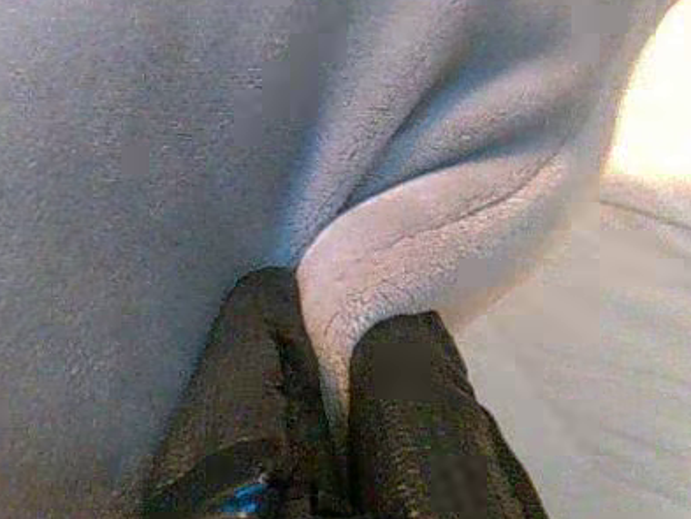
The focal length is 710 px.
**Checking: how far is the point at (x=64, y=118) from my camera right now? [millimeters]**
Close to 75 mm.

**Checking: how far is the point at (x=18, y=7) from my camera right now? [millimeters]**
Close to 73 mm.

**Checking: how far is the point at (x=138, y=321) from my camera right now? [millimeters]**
Close to 81 mm.

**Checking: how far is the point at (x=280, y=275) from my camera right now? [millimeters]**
Close to 92 mm.

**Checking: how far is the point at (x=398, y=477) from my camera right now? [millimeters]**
Close to 63 mm.

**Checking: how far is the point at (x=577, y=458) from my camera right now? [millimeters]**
Close to 260 mm.

